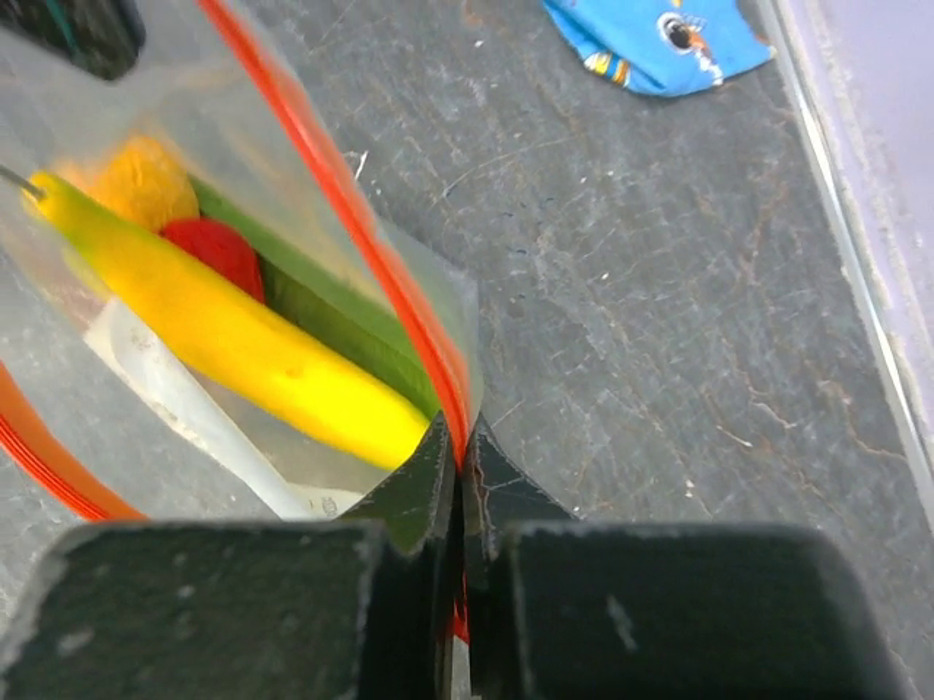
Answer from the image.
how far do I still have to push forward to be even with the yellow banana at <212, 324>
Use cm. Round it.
8cm along the approach axis.
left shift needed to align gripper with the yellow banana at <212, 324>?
yep
